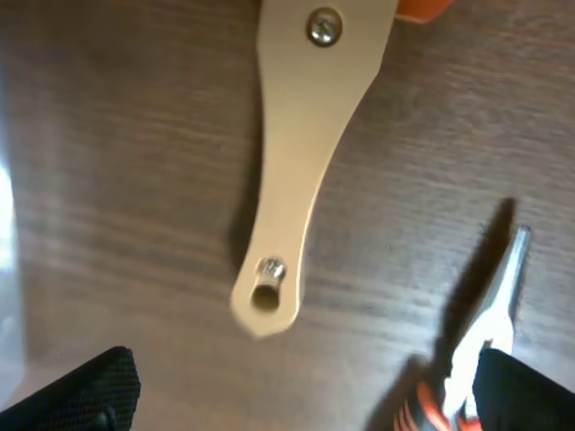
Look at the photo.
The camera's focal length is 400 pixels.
How much must you move, and which ways, to put your fingers on the orange-bladed scraper at [305, 149] in centimetres?

right 0.0 cm, then up 4.1 cm, then forward 4.7 cm

